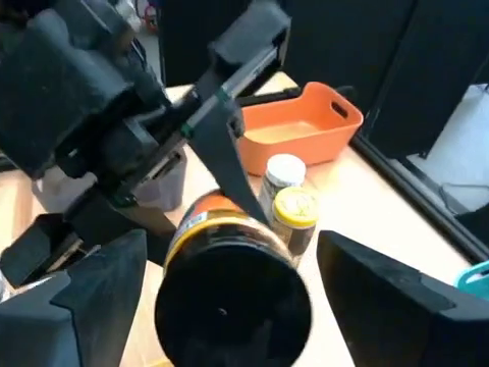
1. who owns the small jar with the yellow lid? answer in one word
unknown
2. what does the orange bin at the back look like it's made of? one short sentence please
it looks like it's made of plastic.
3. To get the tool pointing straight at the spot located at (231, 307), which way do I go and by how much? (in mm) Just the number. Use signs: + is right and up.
-2, -6
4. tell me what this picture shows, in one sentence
a black robot gripper is reaching toward a jar-like container with a dark round end, on a light tabletop with two small lidded jars and an orange bin behind it.
